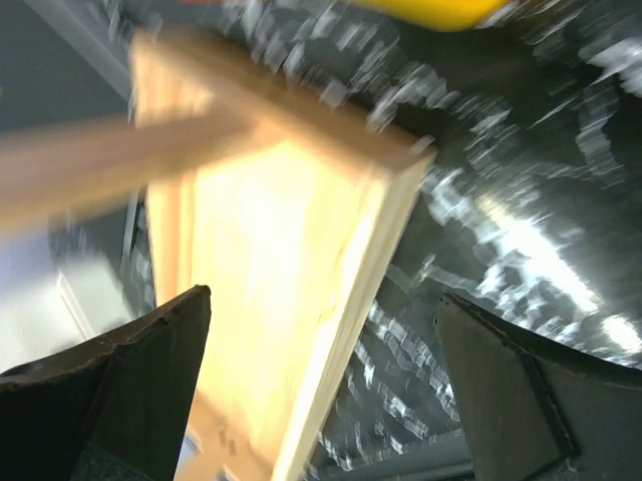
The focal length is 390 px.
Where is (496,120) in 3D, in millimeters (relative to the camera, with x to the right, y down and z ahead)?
(92, -67, 209)

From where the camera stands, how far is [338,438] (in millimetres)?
444

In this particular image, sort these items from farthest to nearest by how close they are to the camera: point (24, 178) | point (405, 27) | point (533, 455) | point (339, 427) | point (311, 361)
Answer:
point (339, 427)
point (311, 361)
point (405, 27)
point (24, 178)
point (533, 455)

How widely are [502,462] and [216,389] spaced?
0.575m

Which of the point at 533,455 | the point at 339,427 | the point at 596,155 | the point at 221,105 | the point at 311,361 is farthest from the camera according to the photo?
the point at 339,427

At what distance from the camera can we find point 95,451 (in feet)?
0.247

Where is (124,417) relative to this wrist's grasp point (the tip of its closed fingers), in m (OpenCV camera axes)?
(-0.042, 0.019, -0.063)

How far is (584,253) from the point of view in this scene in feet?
0.682

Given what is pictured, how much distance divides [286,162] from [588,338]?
235mm

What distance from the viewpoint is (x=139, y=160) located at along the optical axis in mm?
195

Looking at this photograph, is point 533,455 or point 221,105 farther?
point 221,105

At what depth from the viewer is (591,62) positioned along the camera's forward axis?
17.5 cm

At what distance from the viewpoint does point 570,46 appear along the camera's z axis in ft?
0.581

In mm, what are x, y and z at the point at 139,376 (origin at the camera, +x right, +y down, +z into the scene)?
(-44, 31, 92)

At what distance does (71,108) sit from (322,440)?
19.13 inches

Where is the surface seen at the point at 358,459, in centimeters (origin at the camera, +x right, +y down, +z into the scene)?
(3.8, 24.0, 43.6)

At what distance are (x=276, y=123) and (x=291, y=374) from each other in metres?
0.298

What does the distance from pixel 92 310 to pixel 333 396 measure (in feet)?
1.651

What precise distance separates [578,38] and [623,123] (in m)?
0.044

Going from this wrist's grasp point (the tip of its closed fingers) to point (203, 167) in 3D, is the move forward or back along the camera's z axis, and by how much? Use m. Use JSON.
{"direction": "forward", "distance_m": 0.078}

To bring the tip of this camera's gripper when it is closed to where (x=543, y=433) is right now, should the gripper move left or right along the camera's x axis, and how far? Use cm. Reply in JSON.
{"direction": "right", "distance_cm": 4.4}

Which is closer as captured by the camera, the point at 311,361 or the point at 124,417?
the point at 124,417

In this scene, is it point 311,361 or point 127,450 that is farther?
point 311,361

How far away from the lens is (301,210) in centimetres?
32.4

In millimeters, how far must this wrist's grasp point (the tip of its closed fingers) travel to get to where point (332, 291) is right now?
122

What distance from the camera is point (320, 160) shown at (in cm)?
22.7

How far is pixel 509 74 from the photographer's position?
7.74 inches
